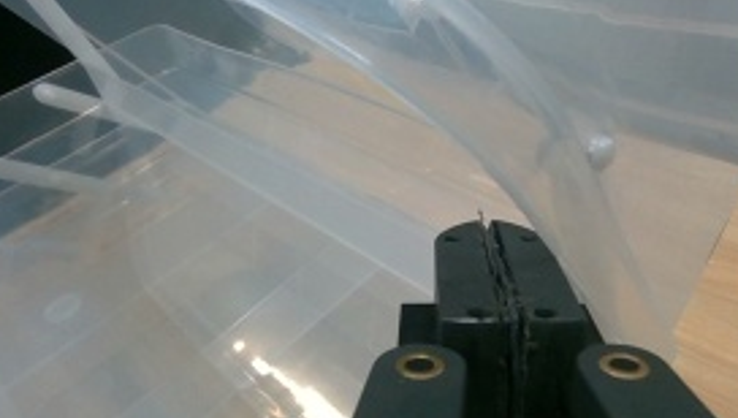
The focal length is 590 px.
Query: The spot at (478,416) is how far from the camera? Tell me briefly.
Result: Approximately 8.1 centimeters.
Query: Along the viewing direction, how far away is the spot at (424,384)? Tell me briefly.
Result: Approximately 6.9 centimeters.
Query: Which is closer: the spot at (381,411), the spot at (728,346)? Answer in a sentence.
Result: The spot at (381,411) is closer.
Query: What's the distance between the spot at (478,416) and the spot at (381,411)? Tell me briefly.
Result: 2.3 centimeters
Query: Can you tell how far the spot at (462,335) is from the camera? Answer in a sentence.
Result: I'd estimate 8.0 centimeters.
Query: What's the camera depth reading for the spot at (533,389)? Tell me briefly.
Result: Looks like 7.9 centimeters.
